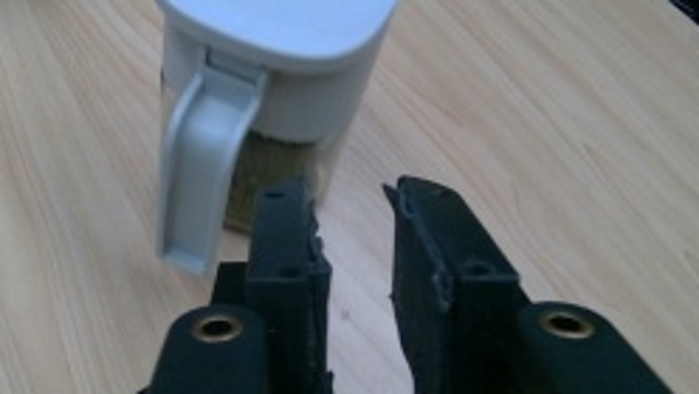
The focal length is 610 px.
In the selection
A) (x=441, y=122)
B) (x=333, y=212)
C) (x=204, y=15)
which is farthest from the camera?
(x=441, y=122)

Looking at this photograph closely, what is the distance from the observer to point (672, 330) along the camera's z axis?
297mm

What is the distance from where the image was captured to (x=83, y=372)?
21.6cm

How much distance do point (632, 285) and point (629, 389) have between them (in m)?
0.271

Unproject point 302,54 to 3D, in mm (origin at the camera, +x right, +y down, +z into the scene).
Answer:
(-14, -41, 173)

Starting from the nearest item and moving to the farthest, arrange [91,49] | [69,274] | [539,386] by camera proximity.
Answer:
[539,386]
[69,274]
[91,49]

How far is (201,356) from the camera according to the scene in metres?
0.064

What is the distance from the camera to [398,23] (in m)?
0.384

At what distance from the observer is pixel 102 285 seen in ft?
0.774

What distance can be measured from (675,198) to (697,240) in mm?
28

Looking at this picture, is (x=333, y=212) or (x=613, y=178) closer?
(x=333, y=212)

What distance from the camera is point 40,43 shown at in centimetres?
30.0

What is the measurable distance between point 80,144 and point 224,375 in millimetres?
241

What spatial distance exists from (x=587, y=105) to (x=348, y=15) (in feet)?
0.806

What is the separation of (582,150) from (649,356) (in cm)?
12.3

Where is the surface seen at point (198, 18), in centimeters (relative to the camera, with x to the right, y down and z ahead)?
(-4.3, -5.0, 16.9)

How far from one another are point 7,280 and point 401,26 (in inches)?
10.47

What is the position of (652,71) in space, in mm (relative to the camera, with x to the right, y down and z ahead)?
(202, -84, 425)

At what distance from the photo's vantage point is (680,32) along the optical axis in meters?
0.463

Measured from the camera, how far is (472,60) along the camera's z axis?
38.2 cm

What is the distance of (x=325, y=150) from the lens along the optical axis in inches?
9.08

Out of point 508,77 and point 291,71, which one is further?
point 508,77

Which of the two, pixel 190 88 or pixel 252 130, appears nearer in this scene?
pixel 190 88
